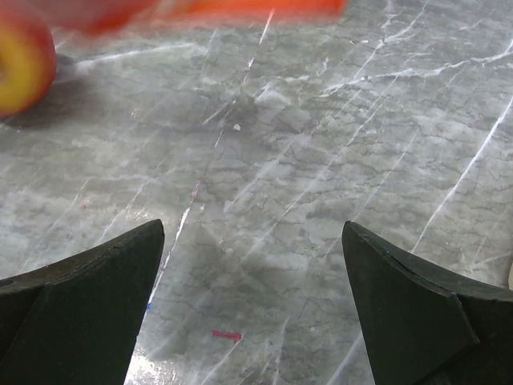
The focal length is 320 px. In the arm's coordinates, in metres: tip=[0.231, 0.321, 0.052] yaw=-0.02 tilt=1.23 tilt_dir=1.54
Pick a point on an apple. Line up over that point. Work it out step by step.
Apple: at (19, 69)
Spot straight below the gripper: (251, 246)
Offset right in the image ~ -0.138 m
Offset up in the image ~ 0.093 m
Image right, in the arm's axes = (cos(yaw), sin(yaw)) = (cos(-0.02), sin(-0.02)) = (1.000, -0.020)
Image up, in the arm's axes = (-sin(yaw), cos(yaw)) = (0.020, 1.000)
Move = offset right * image right + offset up * image up = -0.138 * (1.000, -0.020) + 0.093 * (0.020, 1.000) = (-0.136, 0.096) m
New position = tip + move = (0.231, 0.321) + (-0.136, 0.096) = (0.095, 0.417) m
Distance to move = sqrt((-0.136)**2 + 0.096**2) = 0.166 m
Lined up already (within 0.02 m)? 0.166 >= 0.02, so no
